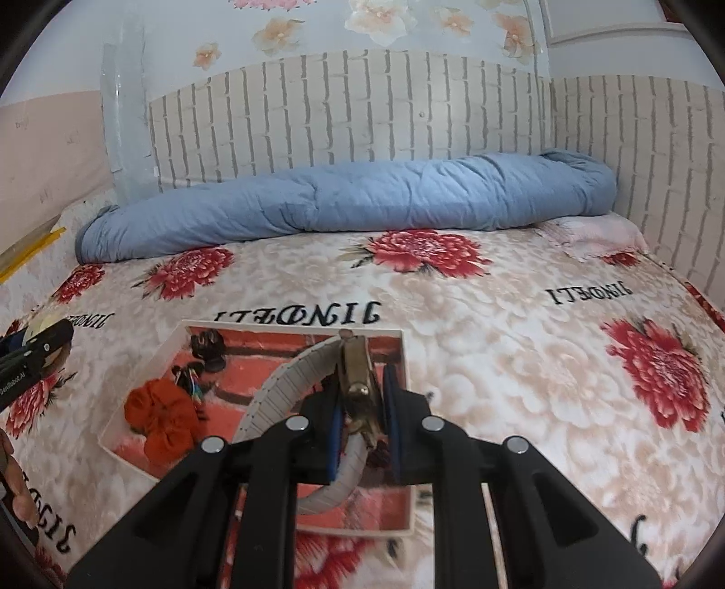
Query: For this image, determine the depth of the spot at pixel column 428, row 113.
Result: Looks like 91.6 cm.
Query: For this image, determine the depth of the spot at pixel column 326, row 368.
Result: Looks like 12.3 cm.
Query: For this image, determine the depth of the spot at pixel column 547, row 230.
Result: Looks like 67.0 cm.
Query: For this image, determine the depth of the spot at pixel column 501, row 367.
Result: Looks like 30.5 cm.
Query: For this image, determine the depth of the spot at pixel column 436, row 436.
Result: Looks like 7.0 cm.
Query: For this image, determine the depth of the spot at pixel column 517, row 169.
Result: Looks like 67.4 cm.
